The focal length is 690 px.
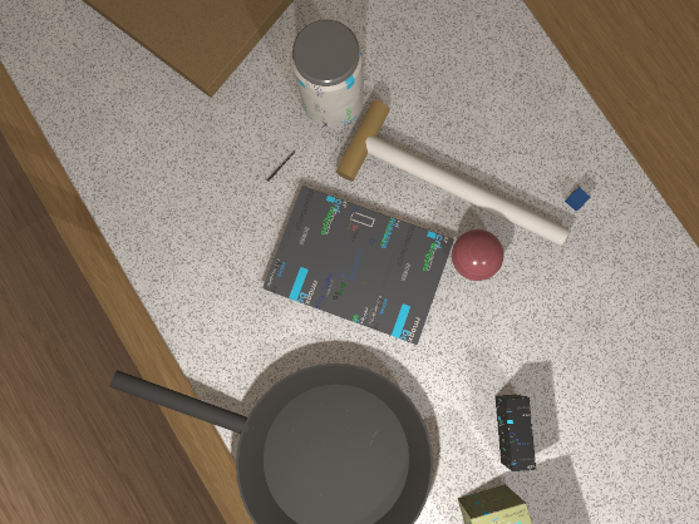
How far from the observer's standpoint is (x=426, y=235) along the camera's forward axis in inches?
35.70

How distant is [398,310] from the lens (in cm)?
89.3

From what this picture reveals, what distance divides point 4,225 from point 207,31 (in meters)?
0.619

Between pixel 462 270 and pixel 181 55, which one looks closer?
pixel 462 270

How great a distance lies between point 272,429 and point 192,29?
0.546m

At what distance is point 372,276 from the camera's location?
90.1 cm

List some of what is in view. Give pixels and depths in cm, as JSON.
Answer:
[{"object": "pan", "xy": [323, 459], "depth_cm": 87.9}, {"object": "jar", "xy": [329, 72], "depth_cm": 80.1}]

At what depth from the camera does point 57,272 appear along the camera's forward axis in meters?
1.408

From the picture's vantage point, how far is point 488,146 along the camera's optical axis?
93.8 cm

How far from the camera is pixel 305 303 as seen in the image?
0.898 m

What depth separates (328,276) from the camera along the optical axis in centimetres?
90.3

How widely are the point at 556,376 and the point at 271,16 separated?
0.617 metres

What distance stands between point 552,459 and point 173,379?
2.988ft

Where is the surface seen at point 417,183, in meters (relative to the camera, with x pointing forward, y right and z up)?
(0.933, 0.092, 0.106)

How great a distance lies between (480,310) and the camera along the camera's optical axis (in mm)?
905

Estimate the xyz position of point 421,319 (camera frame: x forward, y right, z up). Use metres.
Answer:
(0.891, 0.093, -0.074)
